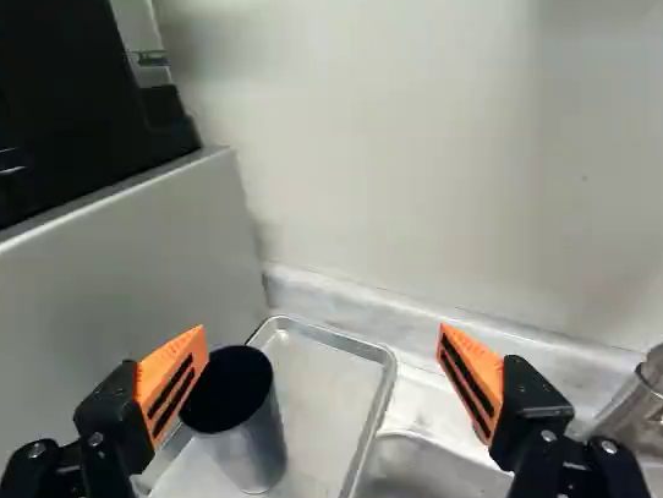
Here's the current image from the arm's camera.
| the spot at column 125, row 129 range from camera | 10.9 in |
| further back: the shallow metal tray at column 323, row 420 or the cup at column 250, row 442 | the shallow metal tray |
| range to the spot at column 310, row 475 | 13.4 in |
| more distant of the spot at column 444, row 66 / the spot at column 445, row 261 | the spot at column 445, row 261 |
| depth of the spot at column 352, row 133 | 14.6 in |
